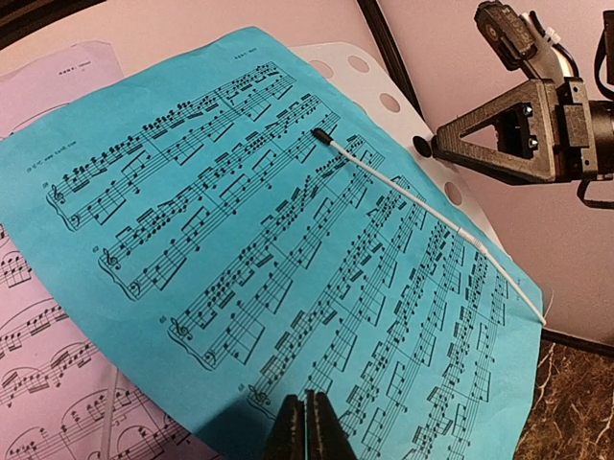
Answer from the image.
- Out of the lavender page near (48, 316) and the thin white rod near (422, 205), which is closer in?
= lavender page
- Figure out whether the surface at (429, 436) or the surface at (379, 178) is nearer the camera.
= surface at (429, 436)
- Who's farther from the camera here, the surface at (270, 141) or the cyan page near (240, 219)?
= surface at (270, 141)
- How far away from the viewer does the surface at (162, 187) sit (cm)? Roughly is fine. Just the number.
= 14
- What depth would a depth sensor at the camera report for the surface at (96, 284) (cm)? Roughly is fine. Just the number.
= 11
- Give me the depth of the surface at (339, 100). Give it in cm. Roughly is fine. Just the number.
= 21
